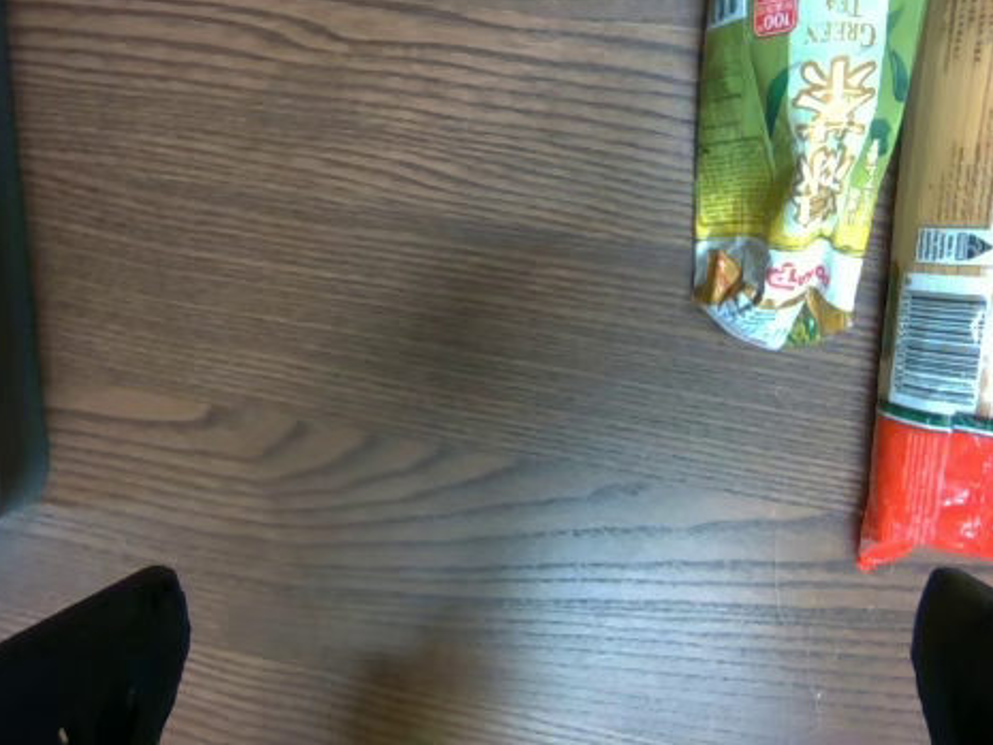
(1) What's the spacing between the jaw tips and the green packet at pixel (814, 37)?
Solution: 0.169 meters.
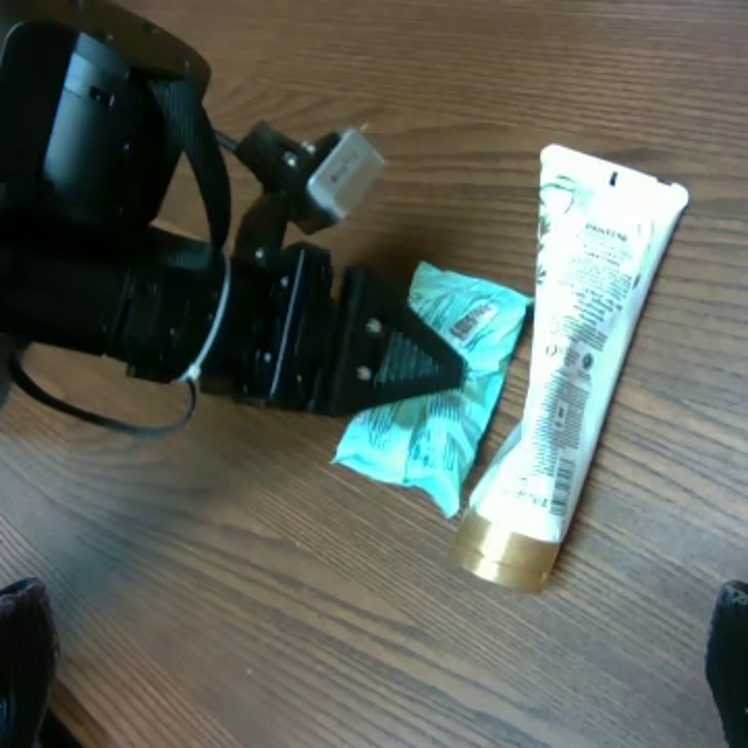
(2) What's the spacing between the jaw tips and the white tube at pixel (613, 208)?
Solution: 0.270 meters.
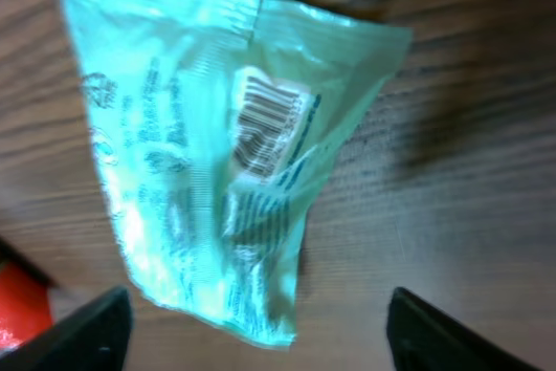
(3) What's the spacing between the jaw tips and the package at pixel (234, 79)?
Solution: 0.061 meters.
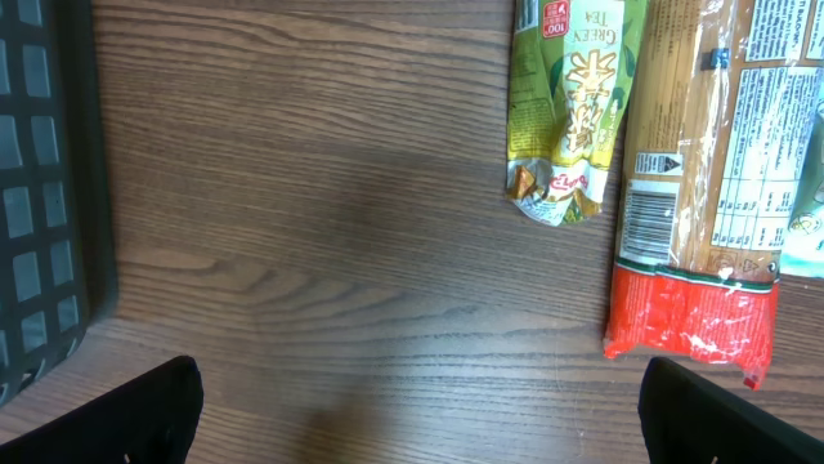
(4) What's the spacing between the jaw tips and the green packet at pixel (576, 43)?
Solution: 0.168 meters.
